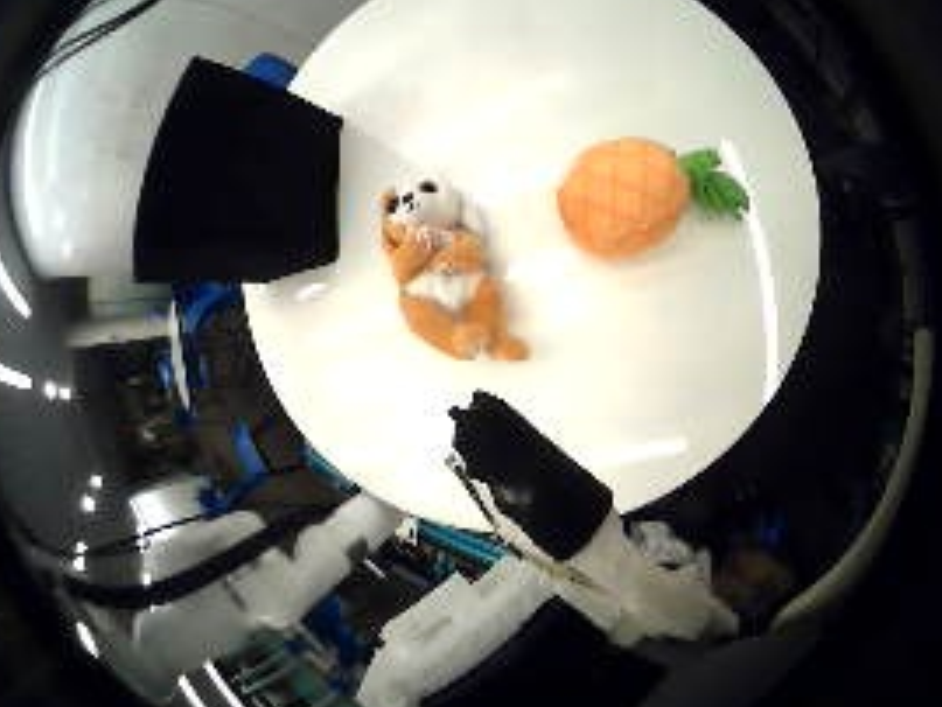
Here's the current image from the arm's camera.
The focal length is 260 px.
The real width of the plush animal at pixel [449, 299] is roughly 8.5 centimeters.
